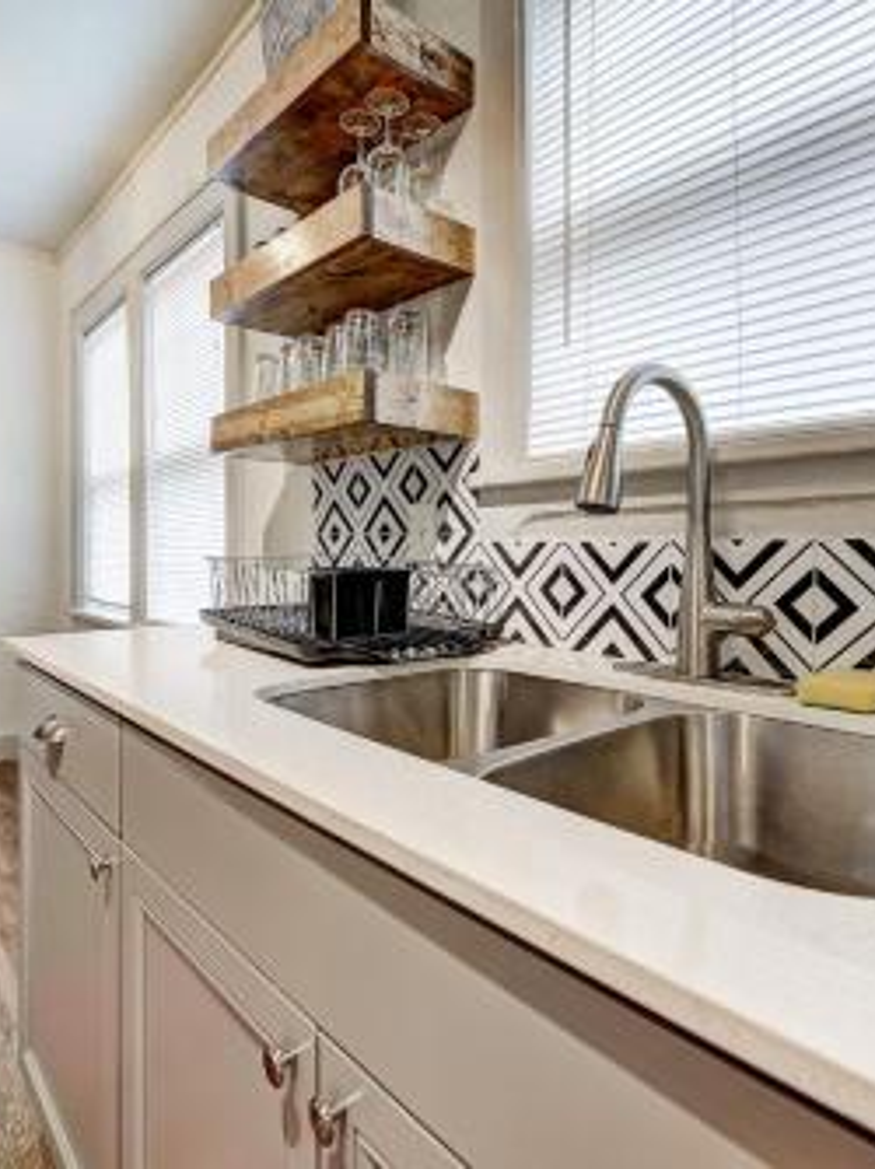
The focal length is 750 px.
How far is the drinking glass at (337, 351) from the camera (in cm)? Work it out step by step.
Opposite edges: (339, 322), (339, 373)
Actual size ≈ 10.4 cm
Apparent size = 373 − 322 = 51 px
Depth = focal length × actual size ÷ apparent size = 750 × 10.4 ÷ 51 = 152.9 cm
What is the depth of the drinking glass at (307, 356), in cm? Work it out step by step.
Opposite edges: (308, 334), (312, 383)
Actual size ≈ 10.4 cm
Apparent size = √((312 − 308)² + (383 − 334)²) = 49 px
Depth = focal length × actual size ÷ apparent size = 750 × 10.4 ÷ 49 = 159.2 cm
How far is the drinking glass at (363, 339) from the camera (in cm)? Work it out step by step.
Opposite edges: (363, 309), (363, 368)
Actual size ≈ 11.8 cm
Apparent size = 368 − 309 = 59 px
Depth = focal length × actual size ÷ apparent size = 750 × 11.8 ÷ 59 = 150.0 cm
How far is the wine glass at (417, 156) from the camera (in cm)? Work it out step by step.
Opposite edges: (422, 111), (412, 198)
Actual size ≈ 18.0 cm
Apparent size = √((422 − 412)² + (198 − 111)²) = 88 px
Depth = focal length × actual size ÷ apparent size = 750 × 18.0 ÷ 88 = 153.4 cm
